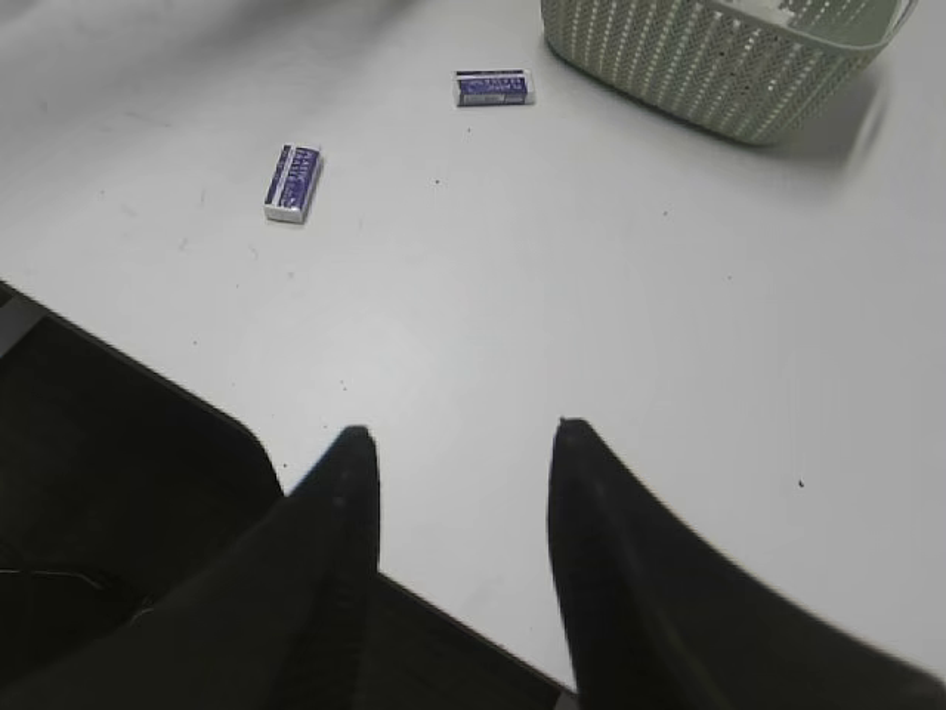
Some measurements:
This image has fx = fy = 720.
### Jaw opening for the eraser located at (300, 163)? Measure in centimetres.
About 2.2 centimeters across.

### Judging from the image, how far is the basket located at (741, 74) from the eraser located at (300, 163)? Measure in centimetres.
About 24.4 centimeters apart.

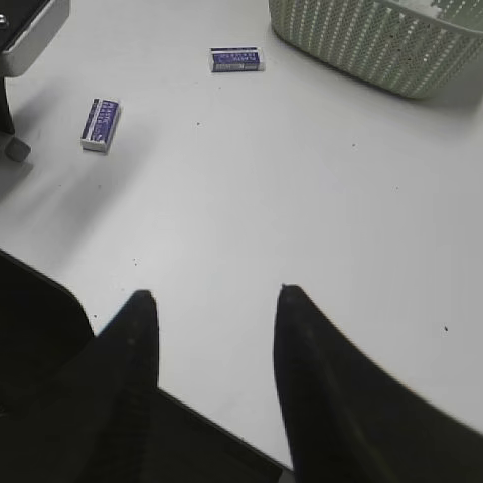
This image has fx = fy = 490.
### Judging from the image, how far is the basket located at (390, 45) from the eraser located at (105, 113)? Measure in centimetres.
About 23.5 centimeters apart.

